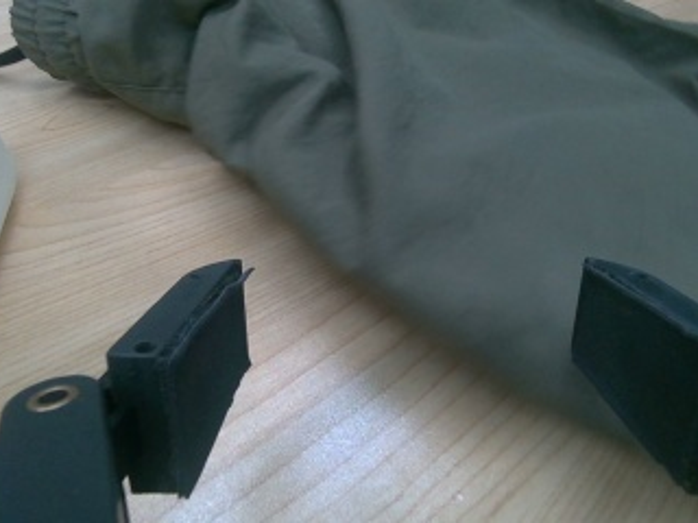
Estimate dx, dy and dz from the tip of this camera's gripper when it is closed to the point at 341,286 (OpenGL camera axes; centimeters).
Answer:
(-1.5, -0.2, -5.6)

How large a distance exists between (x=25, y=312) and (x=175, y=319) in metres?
0.115

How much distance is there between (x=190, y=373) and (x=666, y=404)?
7.5 centimetres

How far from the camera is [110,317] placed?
0.159 m

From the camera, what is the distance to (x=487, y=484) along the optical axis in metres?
0.132

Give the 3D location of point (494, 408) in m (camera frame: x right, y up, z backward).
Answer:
(0.045, -0.046, -0.145)

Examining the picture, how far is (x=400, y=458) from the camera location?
5.35 inches

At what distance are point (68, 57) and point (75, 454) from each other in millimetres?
208

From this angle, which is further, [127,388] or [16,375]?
[16,375]

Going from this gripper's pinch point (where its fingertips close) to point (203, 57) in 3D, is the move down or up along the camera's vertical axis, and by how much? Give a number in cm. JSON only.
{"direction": "up", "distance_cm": 8.8}

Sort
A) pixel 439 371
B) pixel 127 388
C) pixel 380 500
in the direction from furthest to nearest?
pixel 439 371 > pixel 380 500 > pixel 127 388

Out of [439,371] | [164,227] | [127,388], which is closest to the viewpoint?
[127,388]

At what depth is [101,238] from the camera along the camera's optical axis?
0.583 ft

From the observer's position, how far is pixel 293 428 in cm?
14.0

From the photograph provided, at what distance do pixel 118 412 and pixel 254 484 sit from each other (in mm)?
76

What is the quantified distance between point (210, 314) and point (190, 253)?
0.102 meters

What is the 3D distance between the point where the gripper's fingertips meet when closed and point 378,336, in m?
0.049

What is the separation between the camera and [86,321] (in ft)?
0.517

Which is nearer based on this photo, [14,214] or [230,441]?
[230,441]

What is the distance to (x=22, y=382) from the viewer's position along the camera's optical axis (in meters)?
0.145

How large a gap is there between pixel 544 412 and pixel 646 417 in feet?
0.228

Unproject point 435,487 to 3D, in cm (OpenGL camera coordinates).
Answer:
(2.4, -6.3, -13.2)

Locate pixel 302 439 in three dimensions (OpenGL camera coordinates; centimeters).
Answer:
(-1.4, -5.2, -13.8)

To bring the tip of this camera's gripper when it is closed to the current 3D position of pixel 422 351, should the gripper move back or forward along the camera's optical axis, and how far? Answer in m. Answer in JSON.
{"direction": "forward", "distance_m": 0.042}

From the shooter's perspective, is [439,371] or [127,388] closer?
[127,388]

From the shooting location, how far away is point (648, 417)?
0.078 metres

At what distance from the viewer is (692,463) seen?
69mm
